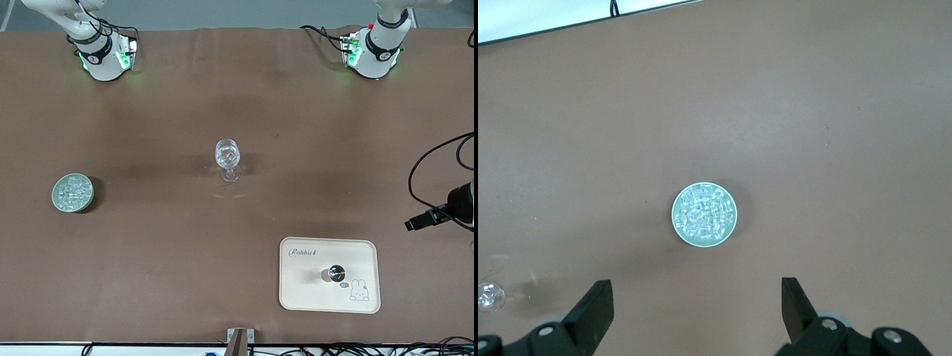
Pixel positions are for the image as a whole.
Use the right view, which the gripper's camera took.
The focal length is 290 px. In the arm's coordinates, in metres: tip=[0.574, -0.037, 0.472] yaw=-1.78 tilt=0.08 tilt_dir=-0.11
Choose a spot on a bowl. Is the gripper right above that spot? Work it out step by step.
Bowl: pixel (677, 222)
Going straight down, the gripper lands at: (711, 199)
Offset right in the picture ≈ -0.071 m
Offset up in the picture ≈ -0.045 m
Picture right, in the arm's axes = (cos(yaw), sin(yaw)) = (cos(-1.78), sin(-1.78)) = (-0.208, -0.978)
Picture up, in the arm's axes = (-sin(yaw), cos(yaw)) = (0.978, -0.208)
Move = offset right × picture right + offset up × picture up = -0.071 × (-0.208, -0.978) + (-0.045) × (0.978, -0.208) = (-0.029, 0.079) m
Goal = tip + move = (0.574, -0.037) + (-0.029, 0.079) = (0.545, 0.042) m
Length of the move = √((-0.029)² + 0.079²) = 0.084 m
Lined up (within 0.02 m)? 0.084 ≥ 0.02, so no
